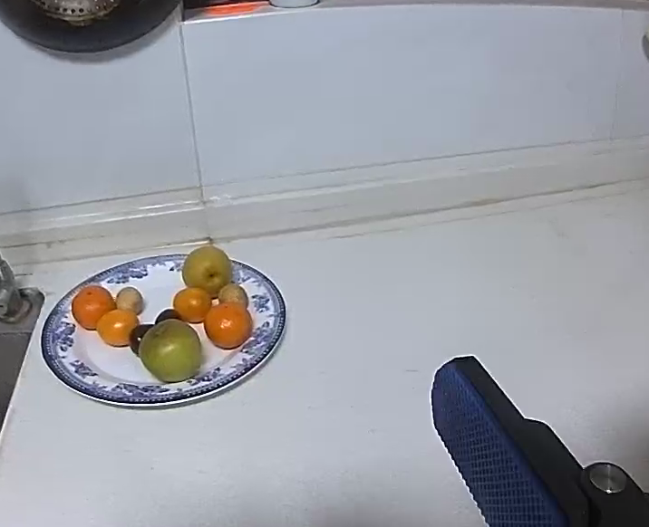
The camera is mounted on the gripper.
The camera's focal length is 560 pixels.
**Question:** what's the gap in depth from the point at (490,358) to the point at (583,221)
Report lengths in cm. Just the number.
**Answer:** 19.5

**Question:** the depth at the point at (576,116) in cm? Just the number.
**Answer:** 67.1

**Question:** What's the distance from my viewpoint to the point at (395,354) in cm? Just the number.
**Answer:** 45.1

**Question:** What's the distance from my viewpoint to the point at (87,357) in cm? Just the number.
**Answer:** 43.5

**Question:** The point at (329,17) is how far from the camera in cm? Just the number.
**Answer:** 53.2

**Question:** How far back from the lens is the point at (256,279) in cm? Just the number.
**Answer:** 52.8

